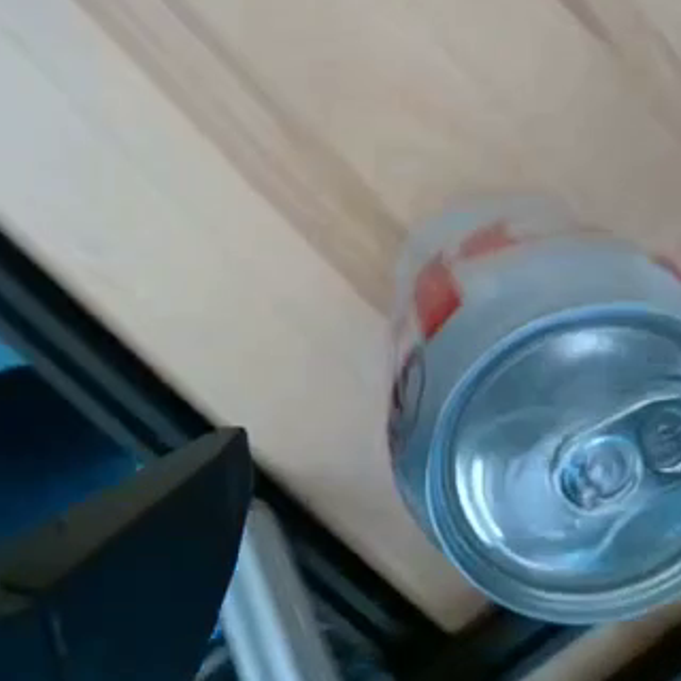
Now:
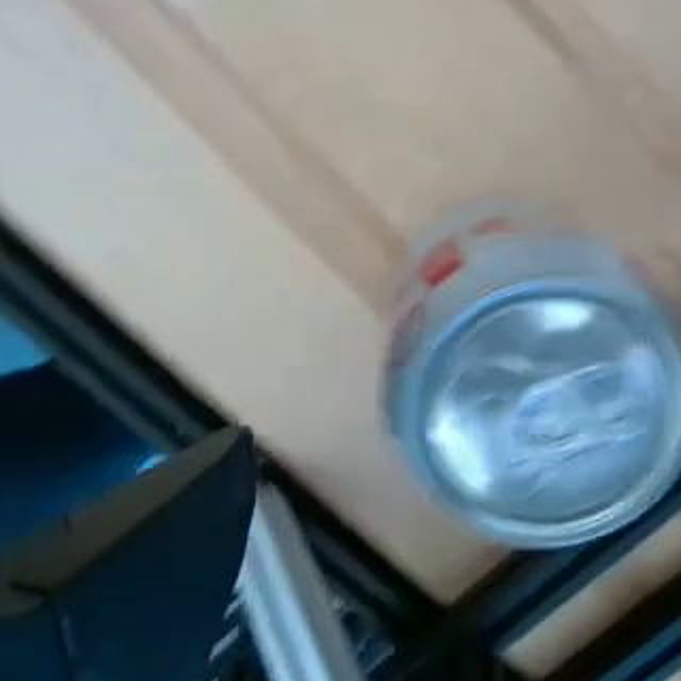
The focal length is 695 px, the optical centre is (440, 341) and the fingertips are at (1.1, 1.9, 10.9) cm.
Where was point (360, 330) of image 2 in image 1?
[363, 333]
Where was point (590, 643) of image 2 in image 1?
[609, 679]
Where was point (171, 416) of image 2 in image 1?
[154, 424]
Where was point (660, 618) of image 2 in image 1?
out of view
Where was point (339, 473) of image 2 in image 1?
[335, 489]
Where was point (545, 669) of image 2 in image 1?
out of view
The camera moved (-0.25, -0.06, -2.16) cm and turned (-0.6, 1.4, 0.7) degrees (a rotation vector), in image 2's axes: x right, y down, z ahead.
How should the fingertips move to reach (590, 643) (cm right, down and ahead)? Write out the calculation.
Match in image 1: (609, 679)
Lens distortion: small
With the camera's turn undone = (609, 679) rotated by (0.6, -1.4, -0.7) degrees = (594, 666)
Shift in y = 666 − 643 = 23 px
Pixels from centre = 666 − 341 = 325 px
Depth = (focal length × move down − pixels from centre × move ahead) / shift = (695 × (-0.06) − 325 × (-2.16)) / 23 = (-41.7 − (-702)) / 23 = 660.3 / 23 = 28.7 cm
Right of the camera = (x − centre x) × depth / focal length = (590 − 440) × 28.7 / 695 = 6.2 cm
Down from the camera = (y − centre y) × depth / focal length = (643 − 341) × 28.7 / 695 = 12.5 cm
From the fingertips = (right, down, depth) − fingertips = (6.2, 12.5, 28.7) − (1.1, 1.9, 10.9) = (5.1, 10.6, 17.8) cm
If I closed now, would that point be between the fingertips? no
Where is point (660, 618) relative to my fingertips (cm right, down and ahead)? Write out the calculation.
Match in image 1: out of view, so can't triangulate
Depth by eye ≈ 26.7 cm
Right of the camera = (x − centre x) × depth / focal length = (660 − 440) × 26.7 / 695 = 8.5 cm
Down from the camera = (y − centre y) × depth / focal length = (618 − 341) × 26.7 / 695 = 10.6 cm
From the fingertips = (right, down, depth) − fingertips = (8.5, 10.6, 26.7) − (1.1, 1.9, 10.9) = (7.4, 8.7, 15.8) cm
If I closed now, would that point be between the fingertips? no
